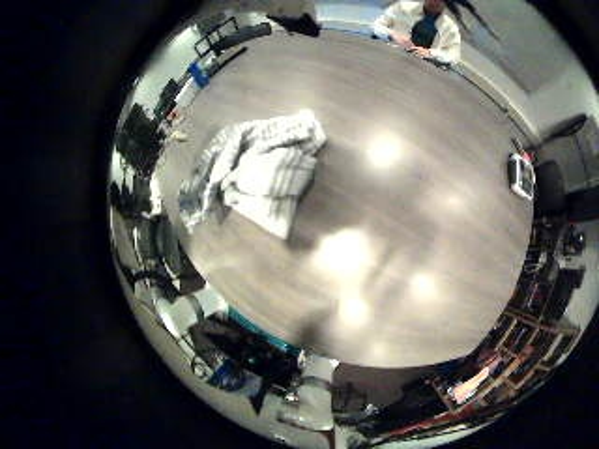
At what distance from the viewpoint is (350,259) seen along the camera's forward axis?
29.6cm

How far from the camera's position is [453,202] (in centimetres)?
33.2

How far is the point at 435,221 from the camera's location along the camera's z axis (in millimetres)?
321

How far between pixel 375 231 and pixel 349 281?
5.13 inches

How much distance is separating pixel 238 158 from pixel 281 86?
31.6 cm

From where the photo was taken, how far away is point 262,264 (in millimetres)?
278

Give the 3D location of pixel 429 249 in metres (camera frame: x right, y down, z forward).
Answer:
(0.171, 0.127, 0.309)

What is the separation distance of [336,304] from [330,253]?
0.413 ft

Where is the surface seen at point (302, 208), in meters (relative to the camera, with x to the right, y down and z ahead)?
(-0.130, 0.025, 0.305)

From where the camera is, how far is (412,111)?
37.2cm

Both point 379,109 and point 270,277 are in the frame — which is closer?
point 270,277

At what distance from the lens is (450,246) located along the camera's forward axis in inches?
12.33

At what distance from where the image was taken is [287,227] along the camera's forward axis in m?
0.271

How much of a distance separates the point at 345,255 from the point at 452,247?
0.273 metres

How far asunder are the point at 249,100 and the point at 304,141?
1.154 ft

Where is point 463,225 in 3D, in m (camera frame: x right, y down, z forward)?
(0.283, 0.076, 0.324)

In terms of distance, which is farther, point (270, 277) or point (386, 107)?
point (386, 107)

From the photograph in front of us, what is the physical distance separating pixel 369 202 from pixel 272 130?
11.07 inches

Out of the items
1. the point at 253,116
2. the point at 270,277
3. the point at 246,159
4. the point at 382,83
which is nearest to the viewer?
the point at 246,159

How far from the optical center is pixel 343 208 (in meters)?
0.313

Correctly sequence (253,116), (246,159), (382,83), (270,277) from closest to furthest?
(246,159), (270,277), (253,116), (382,83)

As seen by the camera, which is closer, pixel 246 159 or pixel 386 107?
pixel 246 159

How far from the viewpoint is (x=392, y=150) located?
0.344 m
